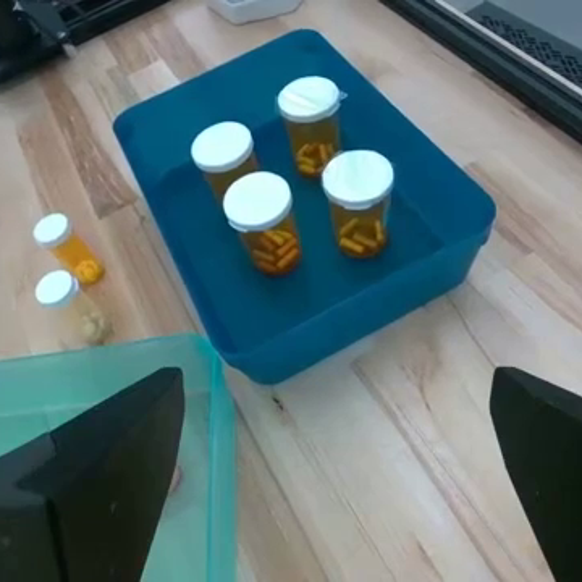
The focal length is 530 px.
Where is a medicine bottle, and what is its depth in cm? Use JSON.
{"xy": [256, 202], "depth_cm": 34.3}
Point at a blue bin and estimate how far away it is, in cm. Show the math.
Location: (261, 317)
Endpoints: (175, 259), (422, 136)
Size in the image = sqrt((422 - 175)^2 + (259 - 136)^2) = 276 px
Real size ≈ 20.5 cm
Distance = focal length * real size / size in the image = 530 * 20.5 / 276 = 39.4 cm
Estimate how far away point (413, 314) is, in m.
0.357
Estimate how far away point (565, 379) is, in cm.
31.4
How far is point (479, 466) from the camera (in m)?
0.297
